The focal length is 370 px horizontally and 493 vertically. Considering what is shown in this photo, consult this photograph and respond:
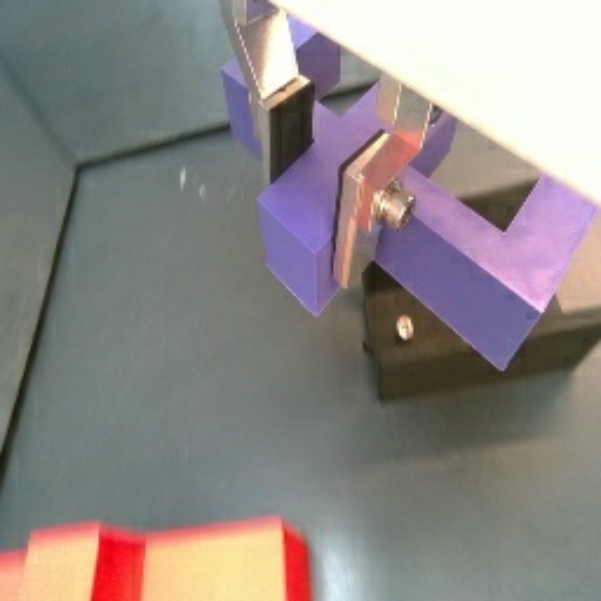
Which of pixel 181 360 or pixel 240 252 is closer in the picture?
pixel 181 360

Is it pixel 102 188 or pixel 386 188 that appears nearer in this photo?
pixel 386 188

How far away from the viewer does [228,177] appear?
1.143ft

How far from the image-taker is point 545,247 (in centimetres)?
13.4

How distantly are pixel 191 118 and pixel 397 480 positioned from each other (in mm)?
314

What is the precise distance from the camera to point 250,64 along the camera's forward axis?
13.4cm

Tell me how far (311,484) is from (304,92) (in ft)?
0.555

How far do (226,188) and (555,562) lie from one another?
0.309 meters

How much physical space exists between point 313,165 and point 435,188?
2.02 inches

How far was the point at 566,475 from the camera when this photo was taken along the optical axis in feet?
0.670

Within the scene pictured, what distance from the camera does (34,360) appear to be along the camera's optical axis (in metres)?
0.305

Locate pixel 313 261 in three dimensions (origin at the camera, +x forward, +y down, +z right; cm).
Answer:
(14.3, -1.2, 0.8)

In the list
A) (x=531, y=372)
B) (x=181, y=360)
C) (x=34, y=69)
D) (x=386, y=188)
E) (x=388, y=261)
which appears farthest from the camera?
(x=34, y=69)

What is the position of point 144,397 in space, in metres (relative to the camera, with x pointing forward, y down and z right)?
(0.273, 0.053, -0.111)

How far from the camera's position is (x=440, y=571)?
0.649 feet

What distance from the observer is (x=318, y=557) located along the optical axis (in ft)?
0.694

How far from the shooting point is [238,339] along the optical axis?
278mm

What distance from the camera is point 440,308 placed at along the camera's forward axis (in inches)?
5.95

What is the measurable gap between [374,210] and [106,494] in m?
0.233

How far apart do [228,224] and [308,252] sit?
196 mm

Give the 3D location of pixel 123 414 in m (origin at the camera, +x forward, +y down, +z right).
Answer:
(0.270, 0.062, -0.126)

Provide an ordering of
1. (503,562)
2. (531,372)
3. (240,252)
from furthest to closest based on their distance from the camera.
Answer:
(240,252), (531,372), (503,562)

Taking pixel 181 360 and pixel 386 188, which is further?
pixel 181 360
